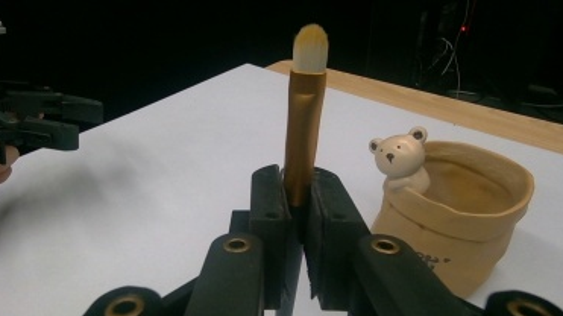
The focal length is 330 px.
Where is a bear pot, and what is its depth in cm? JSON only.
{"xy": [465, 221], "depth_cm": 17.3}
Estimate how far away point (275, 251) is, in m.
0.079
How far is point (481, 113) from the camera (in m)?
0.422
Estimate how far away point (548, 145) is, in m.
0.354
